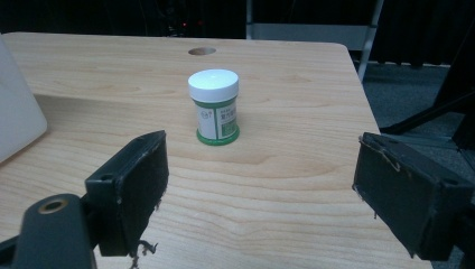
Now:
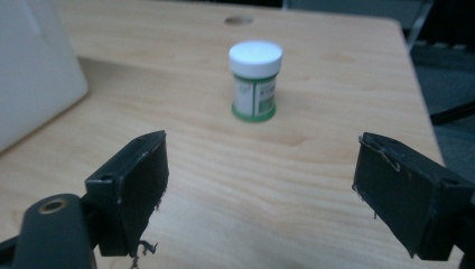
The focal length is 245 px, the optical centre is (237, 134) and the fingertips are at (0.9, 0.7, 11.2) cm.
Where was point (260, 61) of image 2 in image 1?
[217, 86]
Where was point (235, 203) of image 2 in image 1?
[203, 226]
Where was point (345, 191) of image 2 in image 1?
[310, 202]
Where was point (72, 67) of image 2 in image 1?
[29, 105]
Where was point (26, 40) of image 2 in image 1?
out of view
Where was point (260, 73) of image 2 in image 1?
[218, 98]
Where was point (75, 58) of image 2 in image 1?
[32, 96]
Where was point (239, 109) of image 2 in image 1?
[203, 133]
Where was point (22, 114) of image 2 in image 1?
out of view
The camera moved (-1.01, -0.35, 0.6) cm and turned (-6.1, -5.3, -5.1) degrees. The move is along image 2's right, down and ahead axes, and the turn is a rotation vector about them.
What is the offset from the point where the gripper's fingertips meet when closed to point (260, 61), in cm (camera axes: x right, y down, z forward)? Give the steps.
In image 1: (217, 86)
Lens distortion: small
Without the rotation = (217, 86) rotated by (6.1, 5.3, 5.1) degrees = (245, 58)
Parallax in x = 245 - 260 = -15 px
Pixels from centre = 245 - 237 = 8 px
Depth = (focal length * move right - pixels from centre * move ahead) / parallax = (245 * (-1.01) - 8 * 0.6) / (-15) = (-247.45 - 4.8) / (-15) = -252.25 / (-15) = 16.8 cm
Right of the camera = (x - centre x) * depth / focal length = (260 - 237) * 16.8 / 245 = 1.6 cm
Down from the camera = (y - centre y) * depth / focal length = (61 - 134) * 16.8 / 245 = -5.0 cm
From the fingertips = (right, down, depth) - fingertips = (1.6, -5.0, 16.8) - (0.9, 0.7, 11.2) = (0.7, -5.7, 5.6) cm
Between the fingers? no
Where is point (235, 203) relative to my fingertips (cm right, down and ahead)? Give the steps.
In image 1: (203, 226)
Lens distortion: small
Without the rotation = (203, 226) rotated by (6.1, 5.3, 5.1) degrees = (220, 194)
Parallax in x = 220 - 235 = -15 px
Pixels from centre = 220 - 237 = -17 px
Depth = (focal length * move right - pixels from centre * move ahead) / parallax = (245 * (-1.01) - (-17) * 0.6) / (-15) = (-247.45 - (-10.2)) / (-15) = -237.25 / (-15) = 15.8 cm
Right of the camera = (x - centre x) * depth / focal length = (235 - 237) * 15.8 / 245 = -0.1 cm
Down from the camera = (y - centre y) * depth / focal length = (203 - 134) * 15.8 / 245 = 4.4 cm
From the fingertips = (right, down, depth) - fingertips = (-0.1, 4.4, 15.8) - (0.9, 0.7, 11.2) = (-1.0, 3.7, 4.6) cm
Between the fingers? no
